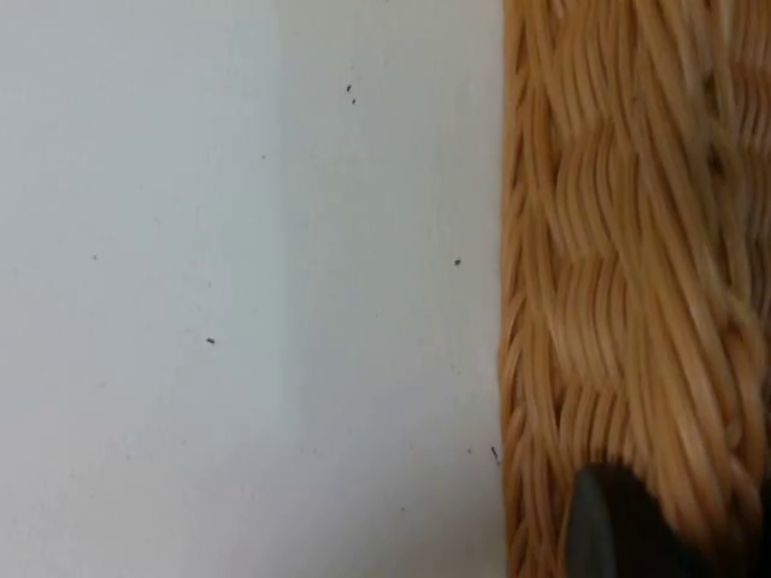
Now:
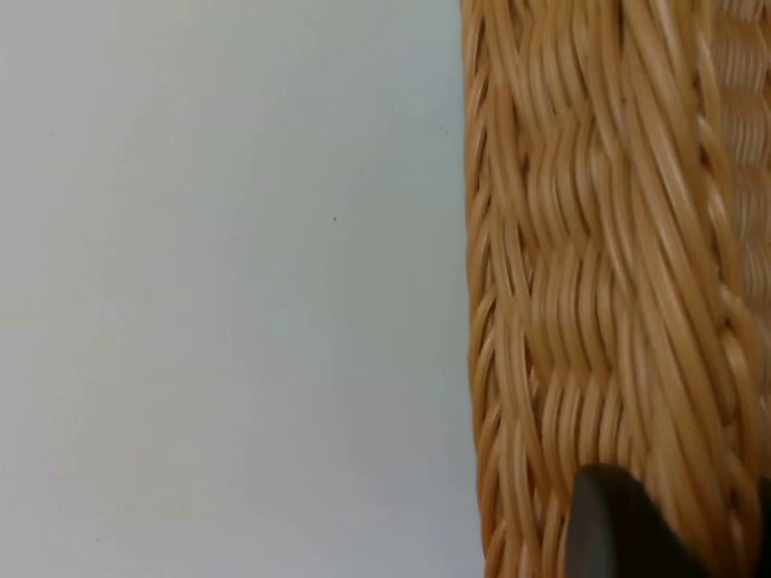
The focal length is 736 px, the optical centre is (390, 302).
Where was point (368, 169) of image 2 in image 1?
out of view
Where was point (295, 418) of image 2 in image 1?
out of view
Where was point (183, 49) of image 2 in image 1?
out of view
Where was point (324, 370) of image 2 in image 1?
out of view
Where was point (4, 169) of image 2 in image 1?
out of view
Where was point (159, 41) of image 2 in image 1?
out of view
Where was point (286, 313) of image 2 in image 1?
out of view
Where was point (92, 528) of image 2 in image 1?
out of view
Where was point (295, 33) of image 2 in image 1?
out of view
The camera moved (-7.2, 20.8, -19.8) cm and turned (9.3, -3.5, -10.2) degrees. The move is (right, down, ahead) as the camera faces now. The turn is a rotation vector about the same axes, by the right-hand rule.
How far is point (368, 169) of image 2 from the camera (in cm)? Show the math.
In image 1: out of view, so can't triangulate
Depth ≈ 29.2 cm
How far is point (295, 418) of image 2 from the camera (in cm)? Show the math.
In image 1: out of view, so can't triangulate
Depth ≈ 26.2 cm
